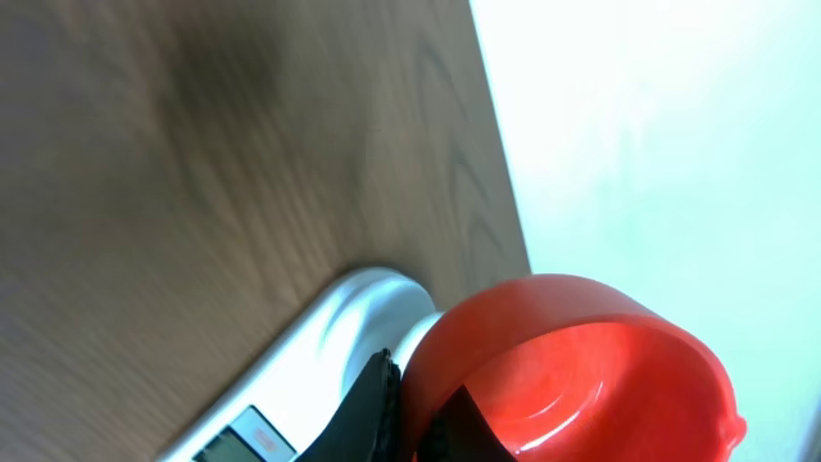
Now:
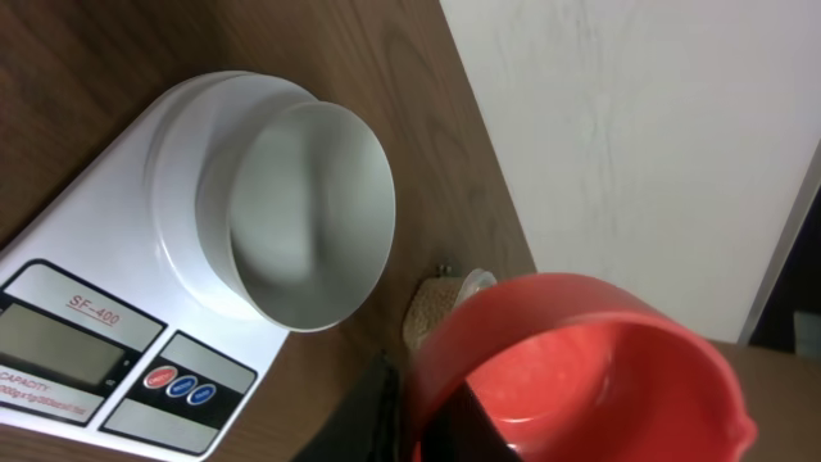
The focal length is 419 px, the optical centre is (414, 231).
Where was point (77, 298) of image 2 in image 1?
[258, 429]
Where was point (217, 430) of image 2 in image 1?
out of view
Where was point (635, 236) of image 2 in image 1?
hidden
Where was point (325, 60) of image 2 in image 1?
[427, 246]
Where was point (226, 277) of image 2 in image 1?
hidden
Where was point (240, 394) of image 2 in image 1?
out of view
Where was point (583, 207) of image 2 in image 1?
hidden
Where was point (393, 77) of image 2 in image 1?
[470, 252]
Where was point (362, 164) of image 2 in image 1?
hidden
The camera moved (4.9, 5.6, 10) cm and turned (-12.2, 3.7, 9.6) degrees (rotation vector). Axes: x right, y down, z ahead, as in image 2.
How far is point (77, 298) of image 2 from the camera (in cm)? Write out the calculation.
In image 1: (258, 429)
Lens distortion: small
Without the rotation = (258, 429) rotated by (12.2, -3.7, -9.6) degrees = (267, 355)
Shift in x = 267 - 77 = 190 px
Pixels from centre = 267 - 414 = -147 px
Depth = (focal length * move right - pixels from centre * move ahead) / shift = (419 * 4.9 - (-147) * 10) / 190 = (2053.1 - (-1470)) / 190 = 3523.1 / 190 = 18.5 cm
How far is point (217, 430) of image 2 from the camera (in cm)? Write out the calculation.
In image 1: out of view, so can't triangulate
Depth by eye ≈ 25.3 cm
